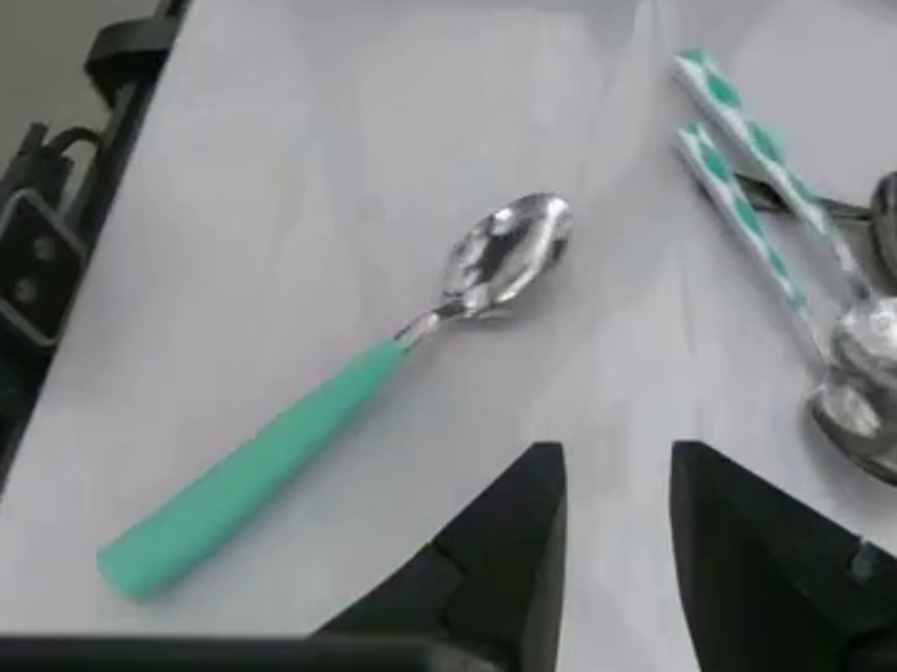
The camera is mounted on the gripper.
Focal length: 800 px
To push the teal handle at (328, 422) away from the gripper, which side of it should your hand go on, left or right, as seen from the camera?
right
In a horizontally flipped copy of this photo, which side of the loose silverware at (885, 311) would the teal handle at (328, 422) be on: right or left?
right
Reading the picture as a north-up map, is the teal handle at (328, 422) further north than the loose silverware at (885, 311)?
no
